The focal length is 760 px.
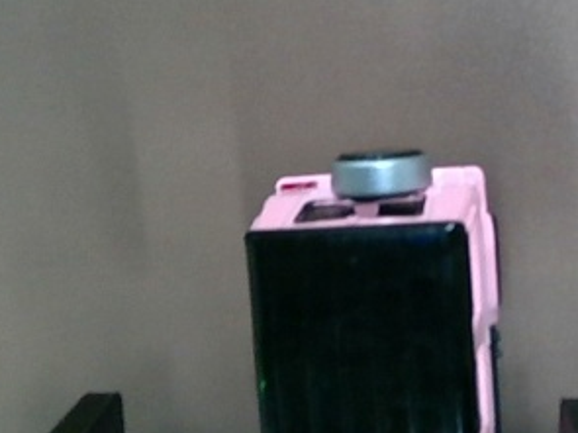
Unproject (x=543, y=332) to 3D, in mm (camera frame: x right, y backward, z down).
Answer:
(58, -171, 27)

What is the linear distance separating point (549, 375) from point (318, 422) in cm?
6.6

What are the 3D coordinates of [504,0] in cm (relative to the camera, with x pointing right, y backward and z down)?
(4.8, -16.1, -4.8)

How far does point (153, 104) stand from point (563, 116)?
94 millimetres

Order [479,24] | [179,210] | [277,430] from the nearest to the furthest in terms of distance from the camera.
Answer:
[277,430] → [479,24] → [179,210]

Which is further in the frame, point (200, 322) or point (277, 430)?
point (200, 322)

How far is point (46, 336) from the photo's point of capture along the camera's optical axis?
0.643 ft

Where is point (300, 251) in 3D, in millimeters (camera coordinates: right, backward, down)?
(2, -131, 6)

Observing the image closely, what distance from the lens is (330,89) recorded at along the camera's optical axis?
0.172 metres

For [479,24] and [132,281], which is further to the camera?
[132,281]

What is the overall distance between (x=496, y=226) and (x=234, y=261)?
0.202ft

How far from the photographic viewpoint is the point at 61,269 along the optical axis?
0.632 feet

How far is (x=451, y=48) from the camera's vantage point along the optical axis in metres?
0.165

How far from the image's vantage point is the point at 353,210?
13.8cm

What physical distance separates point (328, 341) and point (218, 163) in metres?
0.063

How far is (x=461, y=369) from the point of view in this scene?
0.127 meters

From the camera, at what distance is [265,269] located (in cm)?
13.3

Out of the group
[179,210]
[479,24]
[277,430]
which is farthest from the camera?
[179,210]

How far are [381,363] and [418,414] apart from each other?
0.035ft

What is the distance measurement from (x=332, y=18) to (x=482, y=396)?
0.288ft

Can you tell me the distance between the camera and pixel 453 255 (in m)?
0.124

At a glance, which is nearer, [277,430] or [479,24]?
[277,430]

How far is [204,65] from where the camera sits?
0.177 meters
